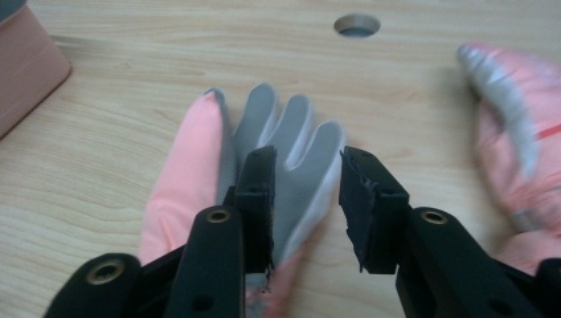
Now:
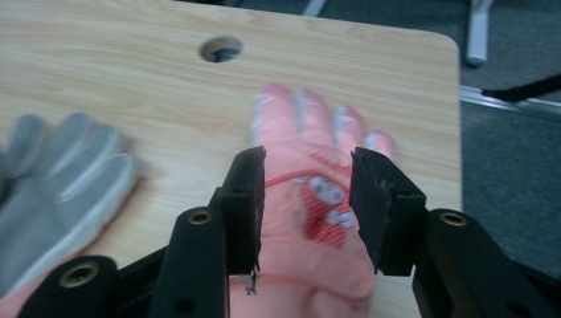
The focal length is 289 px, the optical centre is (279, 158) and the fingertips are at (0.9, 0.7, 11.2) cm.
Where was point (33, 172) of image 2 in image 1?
[244, 144]
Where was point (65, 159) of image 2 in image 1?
[264, 131]
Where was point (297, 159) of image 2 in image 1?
out of view
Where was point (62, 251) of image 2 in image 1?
[311, 219]
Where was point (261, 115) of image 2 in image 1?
[497, 68]
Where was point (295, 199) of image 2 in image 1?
out of view
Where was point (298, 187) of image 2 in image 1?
out of view
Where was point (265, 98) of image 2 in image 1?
[488, 53]
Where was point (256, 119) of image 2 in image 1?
[491, 73]
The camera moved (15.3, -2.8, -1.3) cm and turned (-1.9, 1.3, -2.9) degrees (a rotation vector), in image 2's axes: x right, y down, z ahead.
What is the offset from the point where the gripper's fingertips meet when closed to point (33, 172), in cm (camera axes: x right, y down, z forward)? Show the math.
Match in image 1: (244, 144)
Lens distortion: small
With the camera's turn undone = (244, 144) rotated by (1.9, -1.3, 2.9) degrees = (238, 132)
Disparity in x = 238 − 33 = 205 px
Pixels from centre = 238 − 279 = -41 px
Depth = (focal length × move right − pixels from centre × move ahead) / disparity = (289 × 15.3 − (-41) × (-1.3)) / 205 = (4421.7 − 53.3) / 205 = 4368.4 / 205 = 21.3 cm
Right of the camera ≈ -18.4 cm
Down from the camera ≈ 1.1 cm
From the fingertips = (right, down, depth) − fingertips = (-18.4, 1.1, 21.3) − (0.9, 0.7, 11.2) = (-19.3, 0.4, 10.1) cm
Between the fingers? no
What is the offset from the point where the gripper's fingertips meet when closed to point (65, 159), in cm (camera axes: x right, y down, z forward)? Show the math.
Match in image 1: (264, 131)
Lens distortion: small
With the camera's turn undone = (264, 131) rotated by (1.9, -1.3, 2.9) degrees = (259, 120)
Disparity in x = 259 − 65 = 194 px
Pixels from centre = 259 − 279 = -20 px
Depth = (focal length × move right − pixels from centre × move ahead) / disparity = (289 × 15.3 − (-20) × (-1.3)) / 194 = (4421.7 − 26) / 194 = 4395.7 / 194 = 22.7 cm
Right of the camera ≈ -17.1 cm
Down from the camera ≈ 0.1 cm
From the fingertips = (right, down, depth) − fingertips = (-17.1, 0.1, 22.7) − (0.9, 0.7, 11.2) = (-18.0, -0.6, 11.5) cm
Between the fingers? no
